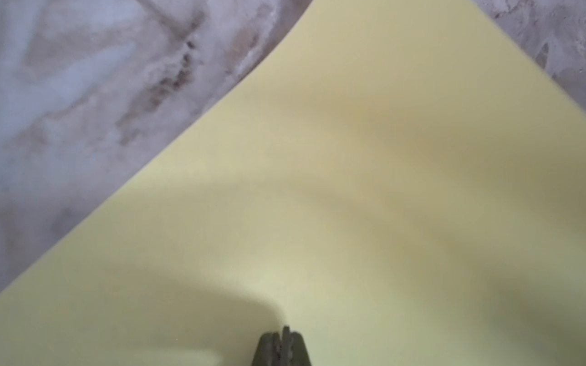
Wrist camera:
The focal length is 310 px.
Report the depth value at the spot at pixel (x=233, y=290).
Roughly 9.2 centimeters from the viewpoint.
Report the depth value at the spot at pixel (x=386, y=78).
Roughly 11.6 centimeters from the viewpoint.
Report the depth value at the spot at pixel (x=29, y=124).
Roughly 6.9 centimeters from the viewpoint.
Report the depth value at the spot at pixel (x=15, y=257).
Roughly 6.9 centimeters from the viewpoint.
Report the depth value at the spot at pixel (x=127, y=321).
Roughly 8.0 centimeters from the viewpoint.
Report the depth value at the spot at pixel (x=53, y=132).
Roughly 7.2 centimeters from the viewpoint.
